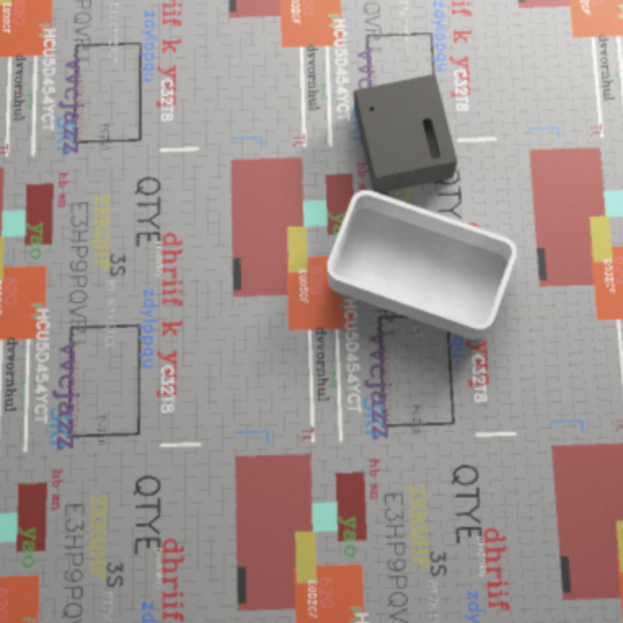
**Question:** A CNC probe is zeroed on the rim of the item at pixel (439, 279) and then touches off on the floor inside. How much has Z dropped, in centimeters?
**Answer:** 3.2 cm

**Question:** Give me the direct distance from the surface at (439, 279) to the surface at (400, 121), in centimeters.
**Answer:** 13.5 cm

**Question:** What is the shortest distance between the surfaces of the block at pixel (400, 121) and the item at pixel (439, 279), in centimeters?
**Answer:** 1.2 cm

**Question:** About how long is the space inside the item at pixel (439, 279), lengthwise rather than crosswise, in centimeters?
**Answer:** 13.3 cm

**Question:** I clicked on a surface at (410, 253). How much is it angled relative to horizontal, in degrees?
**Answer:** 0°

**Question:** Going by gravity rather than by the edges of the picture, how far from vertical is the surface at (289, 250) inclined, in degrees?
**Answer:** 90°

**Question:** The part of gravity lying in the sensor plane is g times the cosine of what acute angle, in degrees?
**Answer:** 75°

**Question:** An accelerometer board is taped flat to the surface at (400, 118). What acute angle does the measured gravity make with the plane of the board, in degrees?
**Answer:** 90°

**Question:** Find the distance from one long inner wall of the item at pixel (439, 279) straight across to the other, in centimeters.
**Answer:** 7.3 cm

